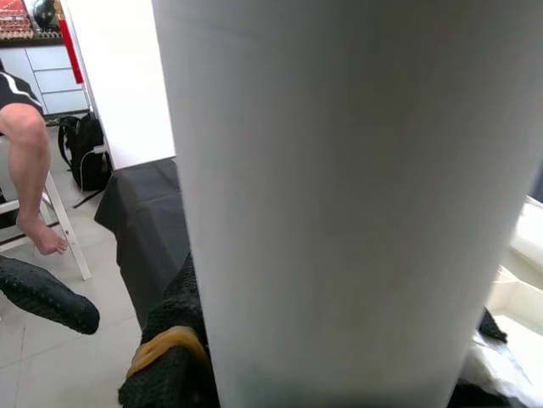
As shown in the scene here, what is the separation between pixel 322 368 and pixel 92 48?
0.98 metres

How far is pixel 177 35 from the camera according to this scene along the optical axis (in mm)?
46

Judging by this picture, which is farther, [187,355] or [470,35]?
[187,355]

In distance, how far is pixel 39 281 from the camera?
18.0 centimetres

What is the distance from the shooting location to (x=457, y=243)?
4.8 centimetres

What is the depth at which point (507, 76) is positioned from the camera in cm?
3.9

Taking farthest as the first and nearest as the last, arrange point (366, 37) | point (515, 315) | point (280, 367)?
point (515, 315), point (280, 367), point (366, 37)

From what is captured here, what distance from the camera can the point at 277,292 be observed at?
0.173 feet

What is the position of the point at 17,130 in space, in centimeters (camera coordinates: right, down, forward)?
(-64.9, -17.8, 87.8)

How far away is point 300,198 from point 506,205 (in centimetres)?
2.9

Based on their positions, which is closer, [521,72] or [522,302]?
[521,72]

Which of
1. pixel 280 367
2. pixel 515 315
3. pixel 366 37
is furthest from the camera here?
pixel 515 315

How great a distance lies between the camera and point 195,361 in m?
0.06

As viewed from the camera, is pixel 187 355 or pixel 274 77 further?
pixel 187 355

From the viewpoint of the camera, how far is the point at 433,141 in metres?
0.04

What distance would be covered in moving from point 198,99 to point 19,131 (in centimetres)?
106.0

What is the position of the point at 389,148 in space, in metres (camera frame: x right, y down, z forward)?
(0.014, -0.006, 0.041)

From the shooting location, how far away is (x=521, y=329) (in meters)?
0.27

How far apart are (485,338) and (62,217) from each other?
1.16 meters

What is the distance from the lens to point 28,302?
6.53 inches

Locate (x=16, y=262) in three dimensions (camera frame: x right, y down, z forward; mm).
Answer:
(-142, 35, 192)

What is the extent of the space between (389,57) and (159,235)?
0.45 m

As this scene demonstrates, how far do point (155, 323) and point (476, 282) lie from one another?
0.06m
